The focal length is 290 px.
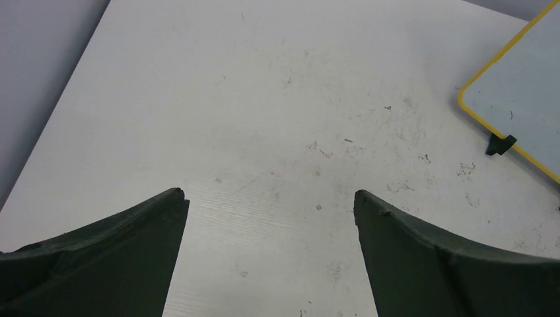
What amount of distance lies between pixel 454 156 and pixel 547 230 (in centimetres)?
17.6

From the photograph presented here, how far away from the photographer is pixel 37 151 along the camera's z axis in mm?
349

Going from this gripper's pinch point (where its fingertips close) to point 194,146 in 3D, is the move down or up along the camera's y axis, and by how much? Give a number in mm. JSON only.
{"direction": "up", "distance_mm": 37}

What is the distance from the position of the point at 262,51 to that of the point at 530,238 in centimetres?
49.0

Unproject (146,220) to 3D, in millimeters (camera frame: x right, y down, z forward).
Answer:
(-48, 22, 104)

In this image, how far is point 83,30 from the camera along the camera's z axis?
1.319 feet

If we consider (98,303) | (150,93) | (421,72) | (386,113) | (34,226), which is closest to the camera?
(98,303)

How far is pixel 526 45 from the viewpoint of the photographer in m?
0.386

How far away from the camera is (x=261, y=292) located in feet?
1.122

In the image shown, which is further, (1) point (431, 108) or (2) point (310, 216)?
(1) point (431, 108)

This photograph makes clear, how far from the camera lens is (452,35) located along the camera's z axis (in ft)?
1.692

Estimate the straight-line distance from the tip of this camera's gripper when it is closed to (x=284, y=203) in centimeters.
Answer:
23.2

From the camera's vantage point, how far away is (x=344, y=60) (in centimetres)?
46.1

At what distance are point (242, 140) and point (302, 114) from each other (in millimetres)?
98

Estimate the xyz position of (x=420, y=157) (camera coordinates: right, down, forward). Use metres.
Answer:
(0.216, -0.007, 0.431)

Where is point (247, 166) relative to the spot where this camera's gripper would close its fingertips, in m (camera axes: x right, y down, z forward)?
(-0.037, -0.011, 0.236)

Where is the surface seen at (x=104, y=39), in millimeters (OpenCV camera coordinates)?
(-249, -174, 404)

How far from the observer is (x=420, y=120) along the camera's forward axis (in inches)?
17.75

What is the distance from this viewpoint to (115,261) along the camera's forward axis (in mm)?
85

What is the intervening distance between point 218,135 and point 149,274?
29.6 cm

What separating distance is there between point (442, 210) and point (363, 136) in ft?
0.511

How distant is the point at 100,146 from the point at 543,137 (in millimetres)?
620

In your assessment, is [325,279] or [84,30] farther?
[84,30]

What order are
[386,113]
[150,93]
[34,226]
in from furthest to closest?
[386,113]
[150,93]
[34,226]

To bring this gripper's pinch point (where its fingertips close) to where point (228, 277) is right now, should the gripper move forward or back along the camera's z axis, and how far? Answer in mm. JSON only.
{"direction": "forward", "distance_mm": 192}

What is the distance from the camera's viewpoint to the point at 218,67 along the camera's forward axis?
420mm

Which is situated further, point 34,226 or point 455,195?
point 455,195
